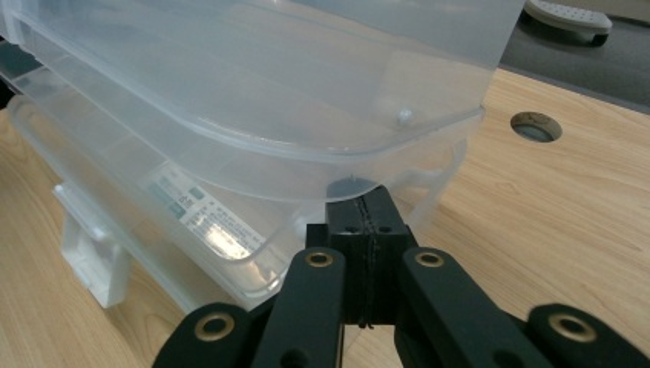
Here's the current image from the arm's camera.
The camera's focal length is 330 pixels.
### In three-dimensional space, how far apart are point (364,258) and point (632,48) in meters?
Roughly 2.026m in a straight line.

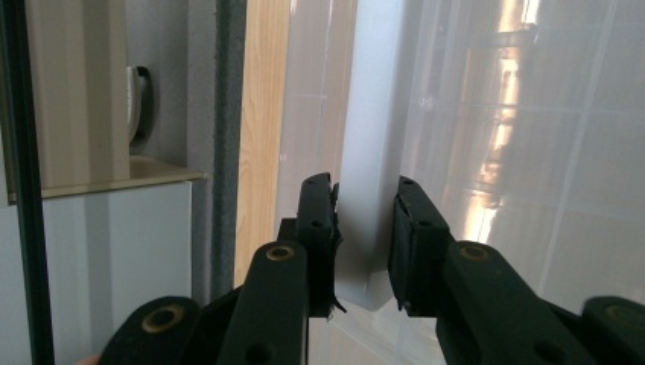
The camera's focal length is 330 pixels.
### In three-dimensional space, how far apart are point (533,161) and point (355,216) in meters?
Roughly 0.238m in a straight line.

